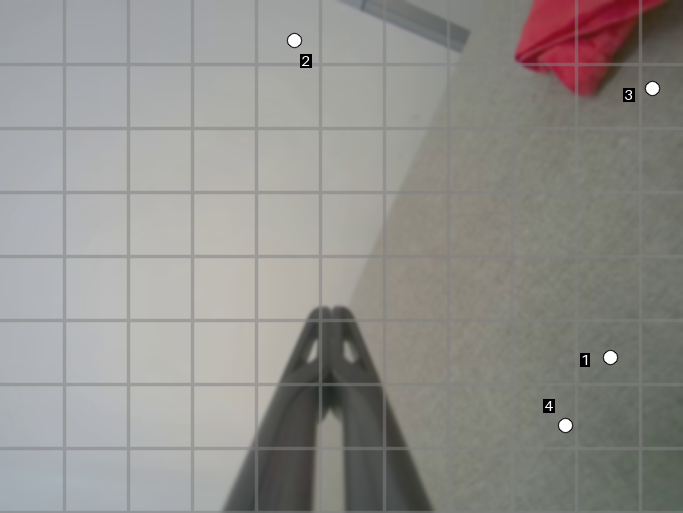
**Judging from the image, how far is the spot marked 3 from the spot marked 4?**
5.6 inches

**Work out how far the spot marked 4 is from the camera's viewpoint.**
5.8 inches

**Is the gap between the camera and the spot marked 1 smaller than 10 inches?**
yes

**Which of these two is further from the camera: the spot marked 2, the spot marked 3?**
the spot marked 2

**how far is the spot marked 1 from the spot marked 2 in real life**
20.7 inches

